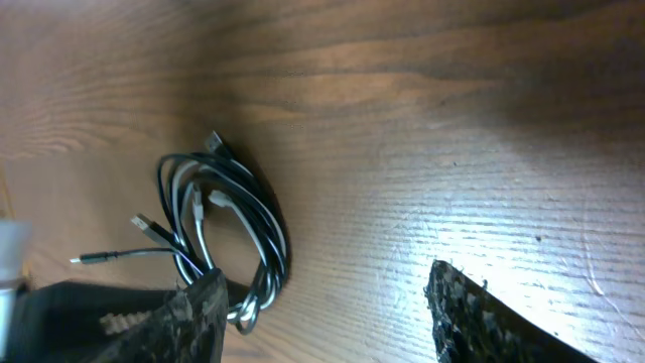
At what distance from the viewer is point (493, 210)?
14.0 centimetres

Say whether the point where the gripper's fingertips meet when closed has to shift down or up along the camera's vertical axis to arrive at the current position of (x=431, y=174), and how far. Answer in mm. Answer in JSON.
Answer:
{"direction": "up", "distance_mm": 37}

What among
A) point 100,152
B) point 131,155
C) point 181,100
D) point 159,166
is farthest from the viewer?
point 100,152

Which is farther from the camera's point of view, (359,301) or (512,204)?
(359,301)

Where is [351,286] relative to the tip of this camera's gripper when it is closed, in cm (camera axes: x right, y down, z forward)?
(1.9, 2.9, 10.0)

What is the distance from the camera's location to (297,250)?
0.706 feet

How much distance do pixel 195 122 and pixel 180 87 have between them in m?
0.031

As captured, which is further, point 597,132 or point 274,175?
point 274,175

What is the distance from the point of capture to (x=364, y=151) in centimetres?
17.1

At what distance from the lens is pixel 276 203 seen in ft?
0.715

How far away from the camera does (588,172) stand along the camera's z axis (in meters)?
0.119

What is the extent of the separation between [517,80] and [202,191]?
0.220 m

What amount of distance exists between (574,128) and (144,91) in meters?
0.308

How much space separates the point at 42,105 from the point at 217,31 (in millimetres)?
403

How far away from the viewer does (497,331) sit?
0.062 m

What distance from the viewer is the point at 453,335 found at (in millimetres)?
77

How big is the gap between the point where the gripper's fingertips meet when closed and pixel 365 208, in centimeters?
8.9

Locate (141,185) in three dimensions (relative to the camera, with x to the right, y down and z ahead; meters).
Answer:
(-0.179, 0.005, 0.328)

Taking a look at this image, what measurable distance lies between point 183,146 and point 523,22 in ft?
0.794

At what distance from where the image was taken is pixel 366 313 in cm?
19.2

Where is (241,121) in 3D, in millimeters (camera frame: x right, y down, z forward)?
(-53, -40, 222)

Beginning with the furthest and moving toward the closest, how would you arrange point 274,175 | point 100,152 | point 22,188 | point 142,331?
1. point 22,188
2. point 100,152
3. point 274,175
4. point 142,331

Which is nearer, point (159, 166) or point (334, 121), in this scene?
point (334, 121)

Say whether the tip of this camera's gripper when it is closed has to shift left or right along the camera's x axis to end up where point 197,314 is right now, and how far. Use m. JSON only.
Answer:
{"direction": "left", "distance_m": 0.032}

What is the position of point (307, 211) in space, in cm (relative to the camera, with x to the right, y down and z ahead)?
(-0.7, 1.9, 20.3)

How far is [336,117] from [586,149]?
109 mm

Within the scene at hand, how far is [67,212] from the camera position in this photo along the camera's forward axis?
49.0 cm
